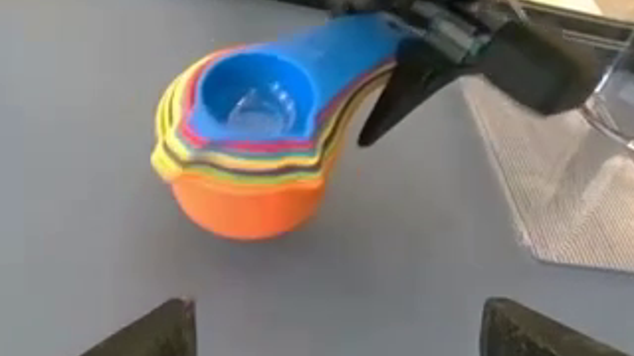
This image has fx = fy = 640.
**How far away does the nested measuring cups at (242, 151) sit from the point where this was shot? (Unit: millimetres) Return JSON.**
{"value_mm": 267}

**From where the camera stands, is the spot at pixel (428, 180) or the spot at pixel (254, 212) closer? Return JSON.**
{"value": "spot at pixel (254, 212)"}

**I need to know: is the spot at pixel (339, 115) over 400 mm from the camera? Return JSON.**
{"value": false}

**Is the gap between the camera and the spot at pixel (339, 214) smaller than 800 mm? Return JSON.**
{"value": true}

